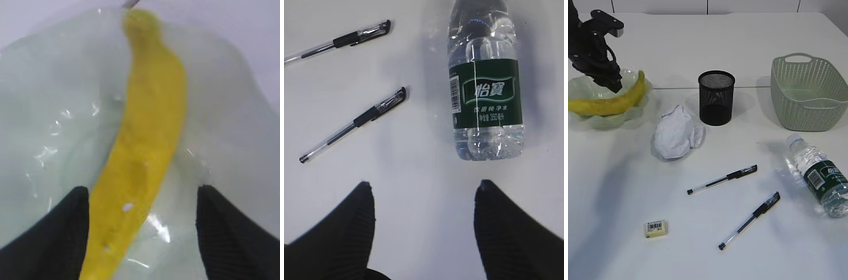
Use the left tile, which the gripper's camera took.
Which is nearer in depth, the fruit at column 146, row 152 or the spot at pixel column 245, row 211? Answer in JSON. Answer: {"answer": "fruit at column 146, row 152"}
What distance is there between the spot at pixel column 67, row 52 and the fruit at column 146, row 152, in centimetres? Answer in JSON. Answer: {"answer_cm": 8.9}
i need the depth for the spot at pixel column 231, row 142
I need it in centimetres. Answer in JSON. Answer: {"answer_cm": 20.8}
